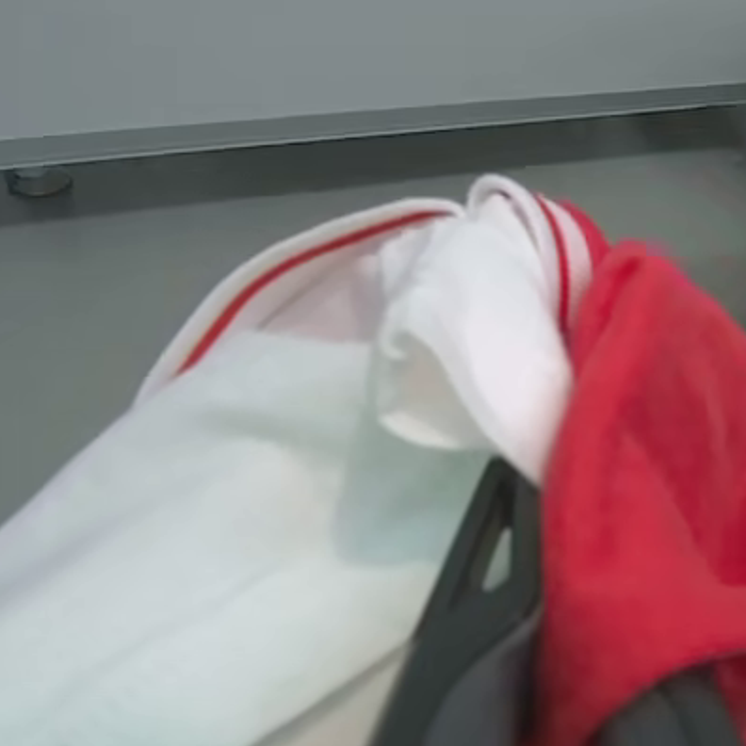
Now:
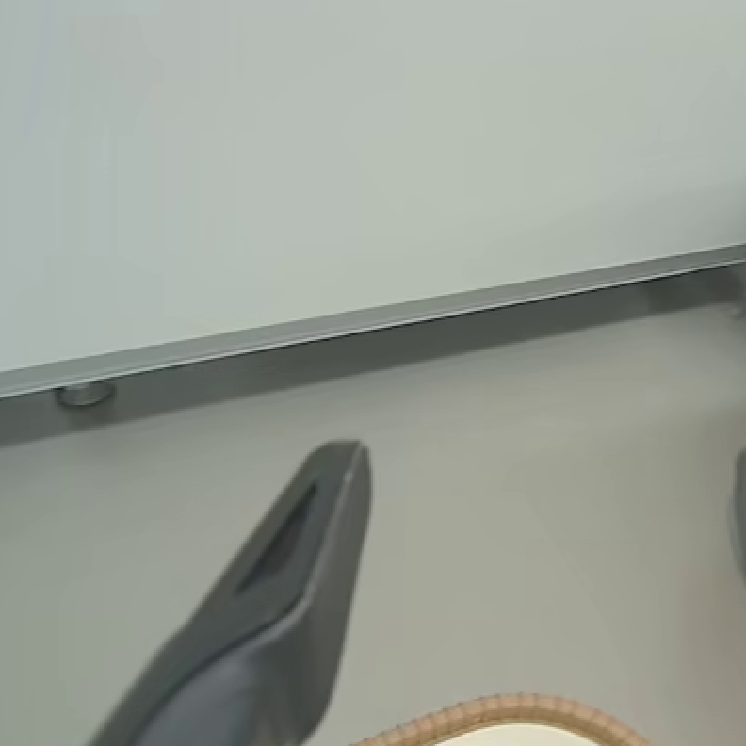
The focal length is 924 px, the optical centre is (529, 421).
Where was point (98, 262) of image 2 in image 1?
[59, 26]
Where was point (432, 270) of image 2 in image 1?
[426, 75]
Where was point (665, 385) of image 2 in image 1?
[660, 228]
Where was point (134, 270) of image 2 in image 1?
[99, 39]
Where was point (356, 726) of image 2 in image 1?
hidden
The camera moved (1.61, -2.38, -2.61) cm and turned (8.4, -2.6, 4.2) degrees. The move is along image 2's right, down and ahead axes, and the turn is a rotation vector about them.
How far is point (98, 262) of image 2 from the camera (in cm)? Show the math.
In image 1: (59, 26)
Lens distortion: too large to triangulate
Depth by eye ~ 52.9 cm
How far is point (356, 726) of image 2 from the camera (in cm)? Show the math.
In image 1: hidden, so can't triangulate
Depth by eye ~ 51.0 cm
